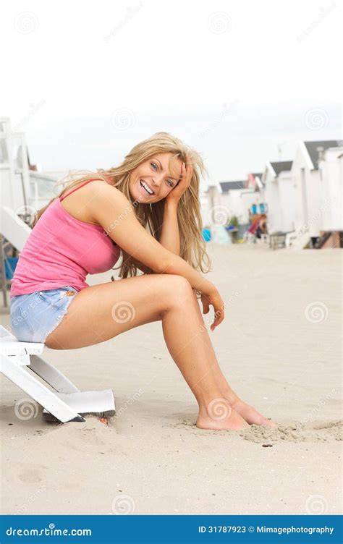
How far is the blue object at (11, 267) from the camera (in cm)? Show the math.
Endpoints: (12, 256), (7, 279)
Physical size ≈ 34.0 cm
Size in pixels = √((12 - 7)² + (279 - 256)²) = 24 px
Focal length ≈ 710 px
Depth = focal length · physical size / size in pixels = 710 · 34.0 / 24 = 1005.8 cm
